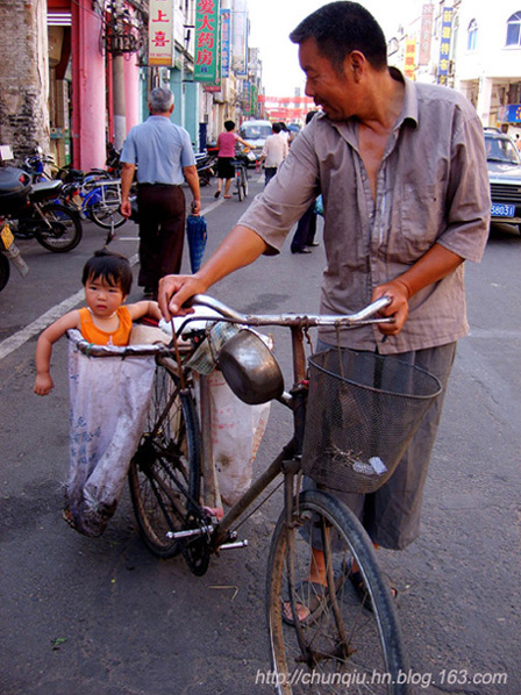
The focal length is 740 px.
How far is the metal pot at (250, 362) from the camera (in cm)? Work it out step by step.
Endpoints: (237, 332), (277, 399)
Real size ~ 19.9 cm
Apparent size = sqrt((277 - 237)**2 + (399 - 332)**2) = 78 px
Depth = focal length * real size / apparent size = 740 * 19.9 / 78 = 188.8 cm
